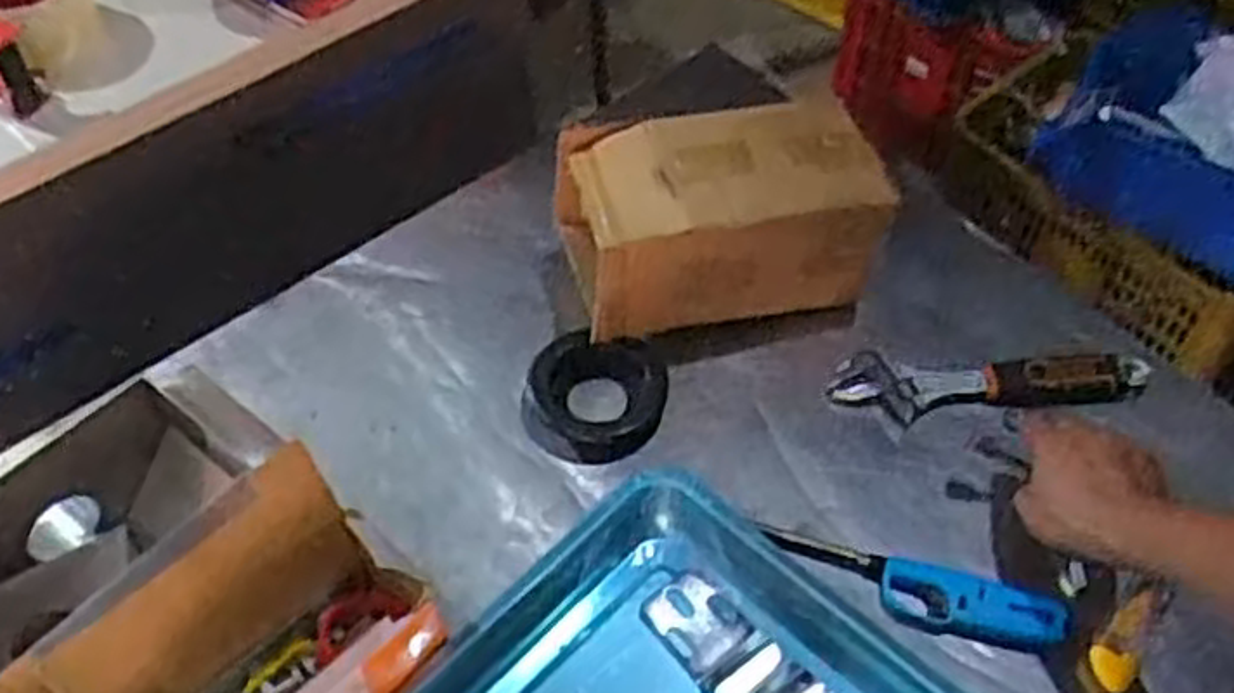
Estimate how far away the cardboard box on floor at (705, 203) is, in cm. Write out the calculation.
Edges: (560, 236), (898, 194)
True size ≈ 28.0 cm
Size in pixels = sqrt((898 - 560)^2 + (236 - 194)^2) = 341 px
Focal length ≈ 1200 px
Distance from the camera = focal length * true size / size in pixels = 1200 * 28.0 / 341 = 98.5 cm
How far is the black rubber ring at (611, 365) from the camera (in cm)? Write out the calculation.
Edges: (521, 396), (667, 396)
True size ≈ 11.6 cm
Size in pixels = 667 - 521 = 146 px
Distance from the camera = focal length * true size / size in pixels = 1200 * 11.6 / 146 = 95.3 cm
